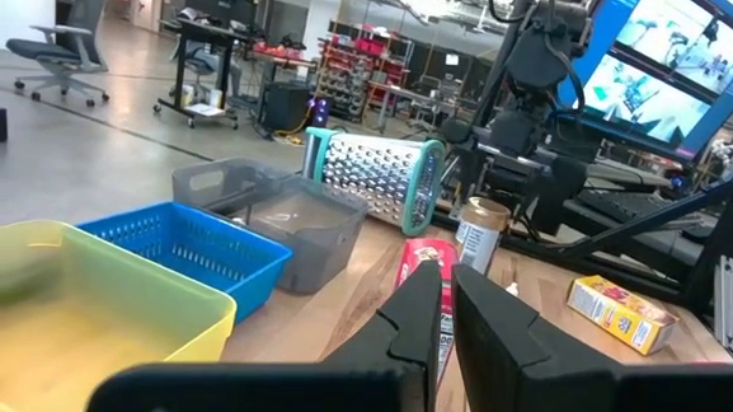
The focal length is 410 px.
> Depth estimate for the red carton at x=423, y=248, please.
32.8 cm
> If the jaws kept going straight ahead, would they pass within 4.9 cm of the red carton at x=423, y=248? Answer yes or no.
No
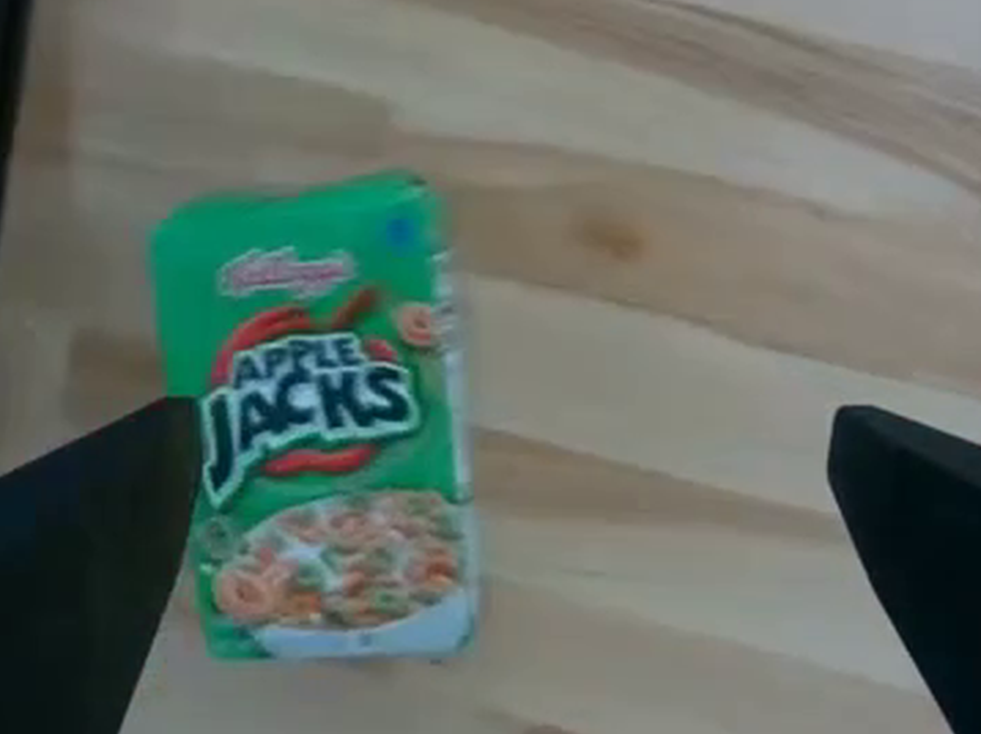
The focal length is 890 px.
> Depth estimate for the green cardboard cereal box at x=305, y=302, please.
22.8 cm
